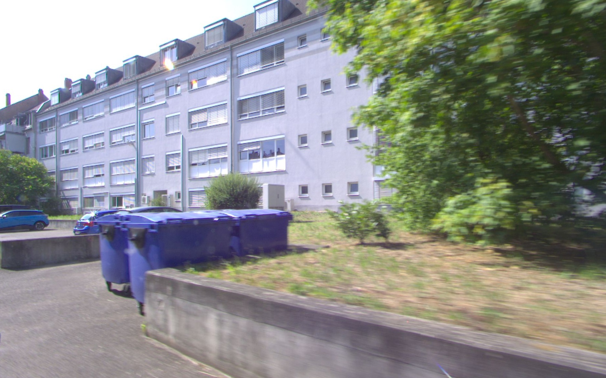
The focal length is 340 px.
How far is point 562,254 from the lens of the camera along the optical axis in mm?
4521

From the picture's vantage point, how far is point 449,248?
5.34 m

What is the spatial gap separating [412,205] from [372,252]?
2046 mm

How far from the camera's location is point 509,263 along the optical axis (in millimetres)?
4027

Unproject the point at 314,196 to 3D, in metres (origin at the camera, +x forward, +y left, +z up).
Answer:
(20.96, -0.69, -0.46)

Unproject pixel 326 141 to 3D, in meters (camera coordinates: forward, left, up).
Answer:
(20.80, -1.45, 2.78)

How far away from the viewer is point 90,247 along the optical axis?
9570mm

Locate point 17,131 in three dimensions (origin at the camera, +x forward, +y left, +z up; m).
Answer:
(42.53, 35.90, 6.92)

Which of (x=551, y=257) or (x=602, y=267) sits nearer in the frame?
(x=602, y=267)

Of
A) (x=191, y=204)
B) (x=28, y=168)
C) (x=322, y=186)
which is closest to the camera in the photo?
(x=322, y=186)

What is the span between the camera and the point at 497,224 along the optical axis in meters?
3.58

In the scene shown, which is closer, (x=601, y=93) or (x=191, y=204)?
(x=601, y=93)

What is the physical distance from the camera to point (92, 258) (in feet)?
30.7

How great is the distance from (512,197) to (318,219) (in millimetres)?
12013

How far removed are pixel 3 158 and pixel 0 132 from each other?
11114 millimetres

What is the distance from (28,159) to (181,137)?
22826 millimetres

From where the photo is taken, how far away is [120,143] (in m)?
32.5

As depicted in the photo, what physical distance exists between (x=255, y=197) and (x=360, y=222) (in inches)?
515

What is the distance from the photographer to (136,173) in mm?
31068

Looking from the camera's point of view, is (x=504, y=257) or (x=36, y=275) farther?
(x=36, y=275)

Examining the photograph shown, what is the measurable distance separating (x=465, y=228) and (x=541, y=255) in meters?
1.50

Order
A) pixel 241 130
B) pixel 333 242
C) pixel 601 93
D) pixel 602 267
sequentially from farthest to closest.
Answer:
pixel 241 130 > pixel 333 242 > pixel 601 93 > pixel 602 267

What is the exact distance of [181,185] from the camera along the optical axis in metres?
27.6
